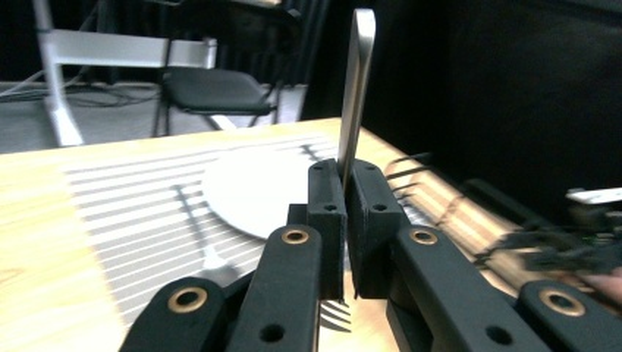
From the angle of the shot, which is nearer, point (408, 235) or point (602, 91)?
point (408, 235)

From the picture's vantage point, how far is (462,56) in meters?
1.25

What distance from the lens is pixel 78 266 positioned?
11.48 inches

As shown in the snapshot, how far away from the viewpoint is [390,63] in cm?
147.5

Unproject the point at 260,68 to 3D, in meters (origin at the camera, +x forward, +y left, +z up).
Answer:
(2.362, 0.377, 0.803)

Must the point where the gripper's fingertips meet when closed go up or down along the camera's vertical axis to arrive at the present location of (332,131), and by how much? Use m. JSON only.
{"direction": "up", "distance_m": 0.108}

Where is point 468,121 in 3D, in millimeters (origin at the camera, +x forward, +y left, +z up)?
(1276, -634, 223)

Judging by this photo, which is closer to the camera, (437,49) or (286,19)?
(286,19)

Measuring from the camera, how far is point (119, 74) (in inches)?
76.87

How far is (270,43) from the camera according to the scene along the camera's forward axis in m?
1.05

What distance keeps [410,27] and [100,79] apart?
1.73 meters

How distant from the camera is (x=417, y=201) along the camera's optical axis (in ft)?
1.82

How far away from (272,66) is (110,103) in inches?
45.16

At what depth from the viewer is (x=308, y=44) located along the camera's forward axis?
250.1 cm

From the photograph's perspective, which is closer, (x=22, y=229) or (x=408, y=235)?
(x=408, y=235)

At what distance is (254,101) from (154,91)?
1.20 metres

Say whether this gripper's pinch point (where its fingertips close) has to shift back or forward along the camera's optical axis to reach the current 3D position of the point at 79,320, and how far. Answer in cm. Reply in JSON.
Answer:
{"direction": "forward", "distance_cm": 14.1}

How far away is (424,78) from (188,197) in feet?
4.08

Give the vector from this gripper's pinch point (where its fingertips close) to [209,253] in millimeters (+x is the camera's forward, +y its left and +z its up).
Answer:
(230, 120, -75)

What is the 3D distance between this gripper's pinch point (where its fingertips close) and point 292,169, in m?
0.41

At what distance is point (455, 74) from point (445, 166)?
0.38 meters

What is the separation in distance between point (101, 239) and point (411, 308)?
345 millimetres

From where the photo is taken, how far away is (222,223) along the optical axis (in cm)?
38.5

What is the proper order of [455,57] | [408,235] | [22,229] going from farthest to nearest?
1. [455,57]
2. [22,229]
3. [408,235]

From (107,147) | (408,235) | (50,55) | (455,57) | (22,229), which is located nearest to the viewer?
(408,235)

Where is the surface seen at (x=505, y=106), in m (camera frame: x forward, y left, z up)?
(1.174, -0.721, 0.260)

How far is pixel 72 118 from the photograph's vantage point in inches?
60.65
